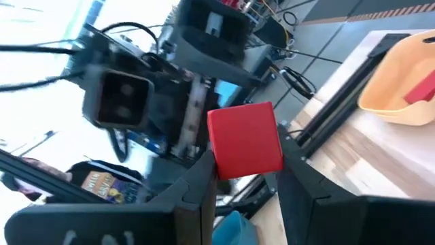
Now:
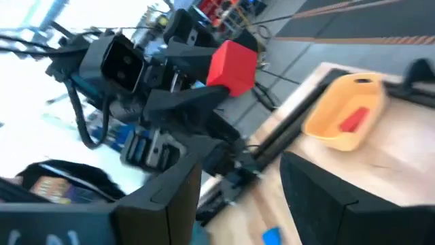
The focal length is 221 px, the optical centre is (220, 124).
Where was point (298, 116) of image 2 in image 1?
[347, 95]
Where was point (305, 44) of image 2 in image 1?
[338, 24]
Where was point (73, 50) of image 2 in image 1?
moved
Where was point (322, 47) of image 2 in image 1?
[358, 25]
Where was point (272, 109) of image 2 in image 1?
[309, 95]
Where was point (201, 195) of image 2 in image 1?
[240, 188]
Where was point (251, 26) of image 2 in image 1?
[276, 14]
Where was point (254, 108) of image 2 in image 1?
[288, 96]
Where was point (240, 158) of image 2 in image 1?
[285, 145]
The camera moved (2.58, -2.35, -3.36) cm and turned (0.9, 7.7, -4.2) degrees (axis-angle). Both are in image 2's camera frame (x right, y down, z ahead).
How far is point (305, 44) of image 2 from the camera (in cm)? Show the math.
Match in image 1: (338, 24)
Lens distortion: small
Without the rotation = (338, 24) rotated by (-0.9, -7.7, 4.2) degrees = (308, 41)
Parallax in x = 308 − 305 = 3 px, too small to triangulate
Estimated depth ≈ 292.0 cm
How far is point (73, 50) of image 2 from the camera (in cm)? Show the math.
Match in image 1: it moved, so can't triangulate
Estimated depth ≈ 24.9 cm
